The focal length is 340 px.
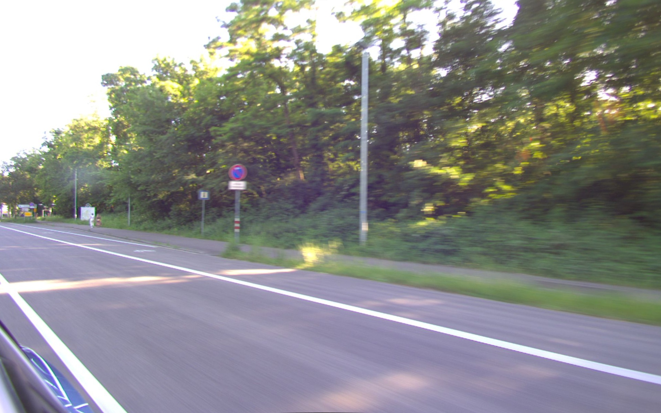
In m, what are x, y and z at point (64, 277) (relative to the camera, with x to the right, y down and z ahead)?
(-6.38, 1.71, 8.39)

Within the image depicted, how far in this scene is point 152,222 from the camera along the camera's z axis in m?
33.9

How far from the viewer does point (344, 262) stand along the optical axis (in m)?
12.2

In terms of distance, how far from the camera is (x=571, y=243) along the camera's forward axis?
9743mm

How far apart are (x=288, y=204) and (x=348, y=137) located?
5255mm

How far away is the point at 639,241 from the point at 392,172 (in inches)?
398

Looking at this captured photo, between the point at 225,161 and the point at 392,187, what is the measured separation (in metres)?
9.98

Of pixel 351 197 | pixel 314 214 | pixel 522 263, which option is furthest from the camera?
pixel 351 197

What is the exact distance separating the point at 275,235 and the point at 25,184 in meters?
67.6

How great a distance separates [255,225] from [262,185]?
11.3 ft

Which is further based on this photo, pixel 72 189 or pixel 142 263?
pixel 72 189

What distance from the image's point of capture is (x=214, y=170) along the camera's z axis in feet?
74.2

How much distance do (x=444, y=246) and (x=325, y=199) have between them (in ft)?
24.6

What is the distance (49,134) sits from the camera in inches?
2387

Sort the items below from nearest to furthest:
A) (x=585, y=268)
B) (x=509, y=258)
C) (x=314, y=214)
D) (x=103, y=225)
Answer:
(x=585, y=268) < (x=509, y=258) < (x=314, y=214) < (x=103, y=225)

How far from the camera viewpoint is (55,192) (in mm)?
58535

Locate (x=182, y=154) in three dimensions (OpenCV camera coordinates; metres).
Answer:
(-9.63, -3.34, 23.17)

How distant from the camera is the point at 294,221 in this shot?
1809cm

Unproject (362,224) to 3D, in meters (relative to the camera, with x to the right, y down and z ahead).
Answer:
(1.67, 0.83, 15.67)

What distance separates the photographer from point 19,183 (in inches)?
2396

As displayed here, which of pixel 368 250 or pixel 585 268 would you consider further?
pixel 368 250

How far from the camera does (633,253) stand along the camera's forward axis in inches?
351

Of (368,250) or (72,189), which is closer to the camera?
(368,250)
